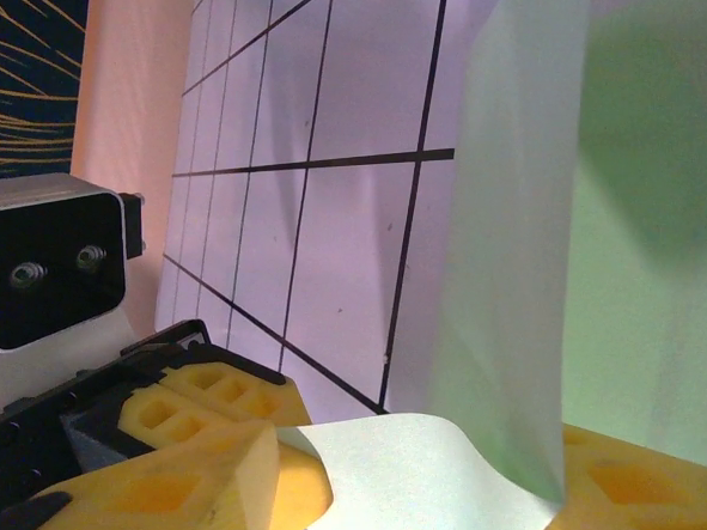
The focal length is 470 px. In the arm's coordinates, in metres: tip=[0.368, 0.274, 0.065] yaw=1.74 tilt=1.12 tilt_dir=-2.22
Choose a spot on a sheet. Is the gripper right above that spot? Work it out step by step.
Sheet: pixel (642, 215)
Spot straight below the gripper: (411, 440)
Error right in the picture: about 0.031 m
Error up in the picture: about 0.047 m
Picture right, in the arm's axes = (cos(yaw), sin(yaw)) = (cos(1.74), sin(1.74)) = (-0.168, 0.986)
Picture up, in the arm's axes = (-sin(yaw), cos(yaw)) = (-0.986, -0.168)
Move = error right * picture right + error up * picture up = 0.031 * (-0.168, 0.986) + 0.047 * (-0.986, -0.168) = (-0.052, 0.023) m
Target = tip + move = (0.368, 0.274) + (-0.052, 0.023) = (0.316, 0.297) m
Length of the move = sqrt((-0.052)^2 + 0.023^2) = 0.057 m
Lined up (within 0.02 m)? 0.057 >= 0.02, so no
